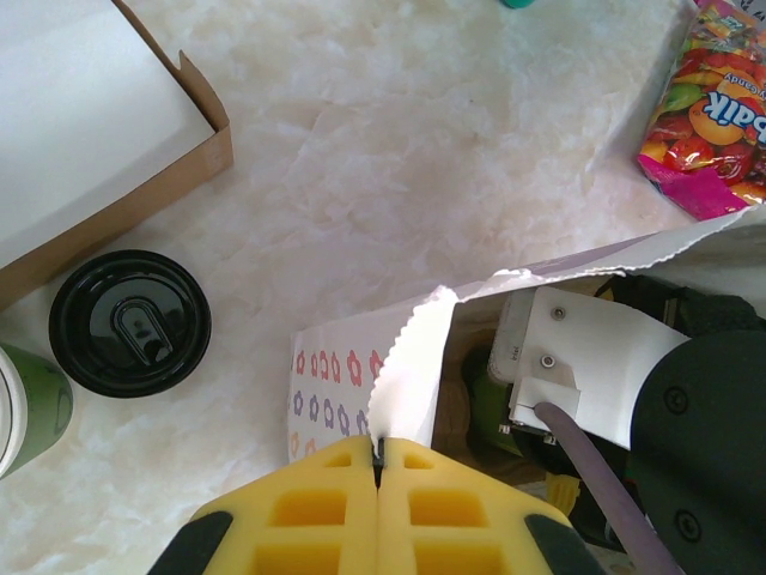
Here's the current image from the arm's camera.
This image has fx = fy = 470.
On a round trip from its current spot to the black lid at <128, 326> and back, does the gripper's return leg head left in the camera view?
No.
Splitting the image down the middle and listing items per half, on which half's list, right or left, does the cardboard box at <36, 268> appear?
Left.
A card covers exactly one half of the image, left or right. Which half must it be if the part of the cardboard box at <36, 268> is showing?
Right.
